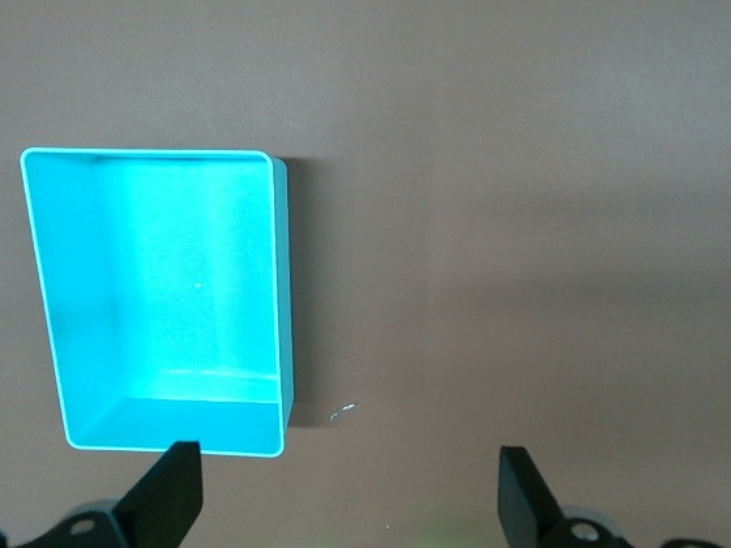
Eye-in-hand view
The distance between the lens and the point at 525,345 is 23.7 inches.
The vector from the point at 364,343 to the point at 525,345 has a length of 7.6 inches.
As far as I can tell, the point at 247,406 is 25.2 inches from the camera.
Straight-line distance, the point at 491,85 to the point at 247,406: 18.7 inches.
The camera sees the point at 132,347 at a depth of 25.2 inches.
